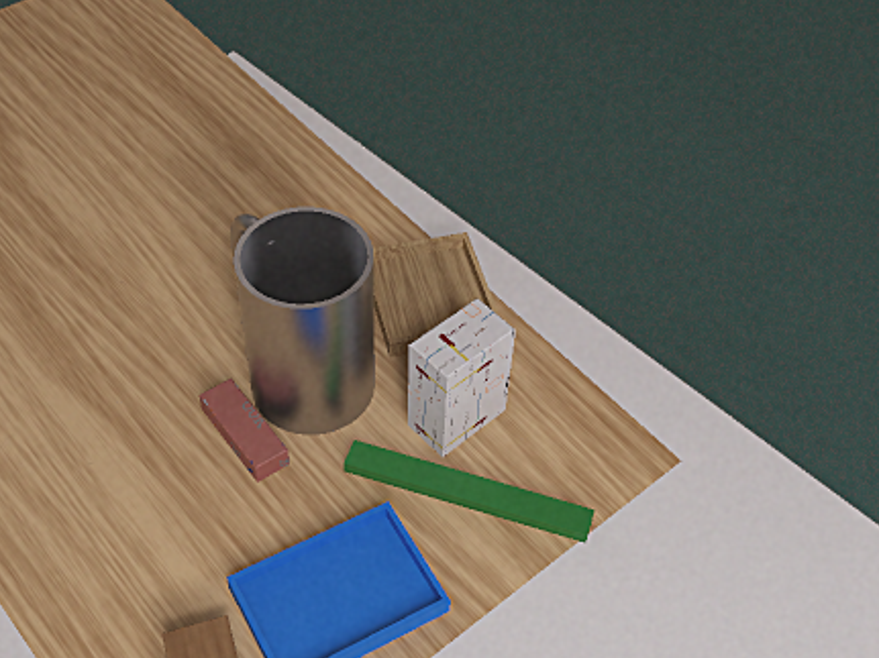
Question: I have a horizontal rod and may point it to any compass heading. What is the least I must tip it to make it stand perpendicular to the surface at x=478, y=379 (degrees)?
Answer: About 0°.

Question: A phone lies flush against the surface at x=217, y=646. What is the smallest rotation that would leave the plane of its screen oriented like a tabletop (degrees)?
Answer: About 0°.

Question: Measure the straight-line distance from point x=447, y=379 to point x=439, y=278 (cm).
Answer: About 14 cm.

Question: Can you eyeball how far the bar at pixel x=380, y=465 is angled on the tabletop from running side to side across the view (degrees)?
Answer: About 18°.

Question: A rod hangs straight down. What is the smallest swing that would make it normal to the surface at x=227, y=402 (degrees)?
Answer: About 0°.

